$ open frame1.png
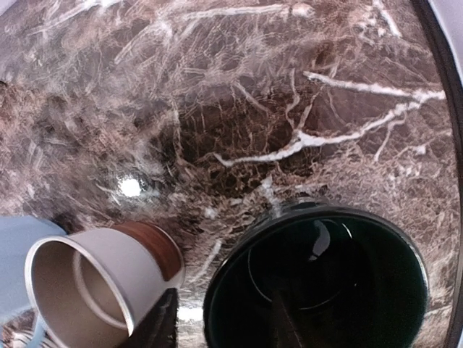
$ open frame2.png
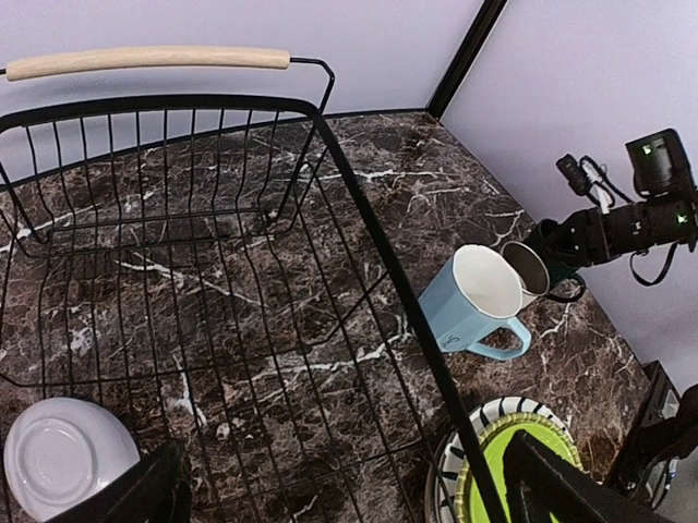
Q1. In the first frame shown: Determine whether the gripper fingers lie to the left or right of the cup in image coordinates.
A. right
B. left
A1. A.

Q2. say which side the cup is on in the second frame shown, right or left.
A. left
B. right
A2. B.

